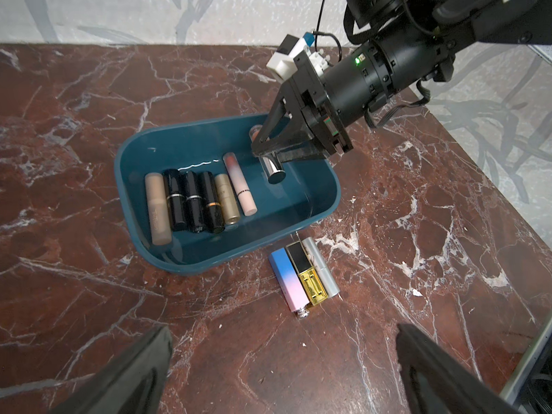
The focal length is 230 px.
### What depth does the camera see the lipstick located at (275,171) at?
A) 19.2cm B) 27.3cm
B

### Is pixel (183,311) at less than 16cm from the camera?
A) Yes B) No
B

### I want the one farther from the camera, the storage box located at (303,195) or pixel (209,47).
A) pixel (209,47) B) the storage box located at (303,195)
A

### Which is closest to the camera between pixel (352,140) and pixel (505,194)?
A) pixel (505,194) B) pixel (352,140)
B

### So how far away from us is pixel (519,393) in this picture?
A) 31.2cm B) 67.2cm
A

### What distance separates pixel (255,211) from the camera?
A) 32.0cm B) 16.2cm C) 63.1cm
A

### Distance from pixel (352,140) to the lipstick located at (275,171)?
A) 37.3cm B) 26.4cm C) 74.4cm D) 52.7cm
B

